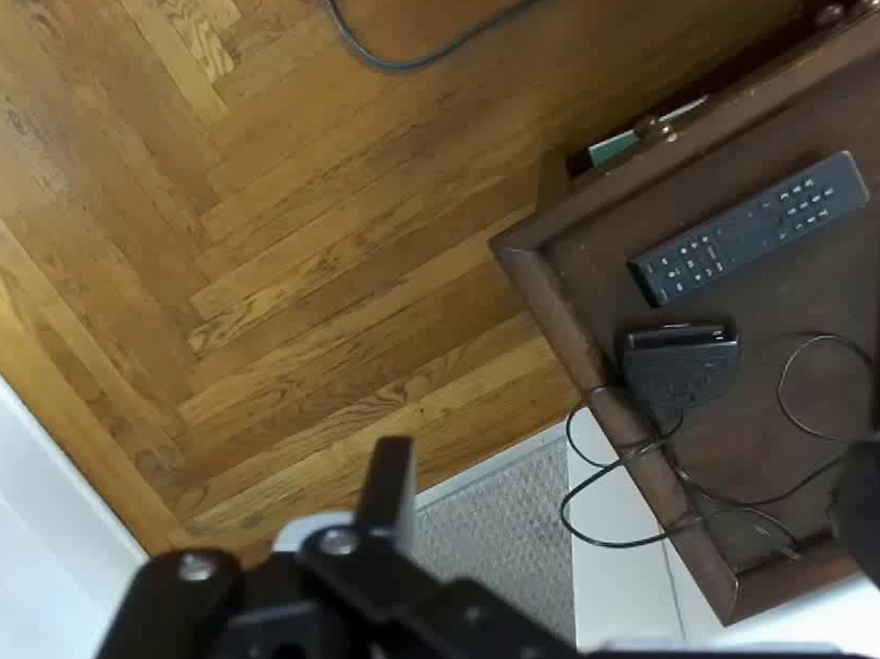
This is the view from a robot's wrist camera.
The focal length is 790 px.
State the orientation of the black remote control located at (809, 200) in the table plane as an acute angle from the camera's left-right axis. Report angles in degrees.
33
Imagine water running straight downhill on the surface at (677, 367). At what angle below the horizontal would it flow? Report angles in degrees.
1
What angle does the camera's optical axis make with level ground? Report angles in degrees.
69
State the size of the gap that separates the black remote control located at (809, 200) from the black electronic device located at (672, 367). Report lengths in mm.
18
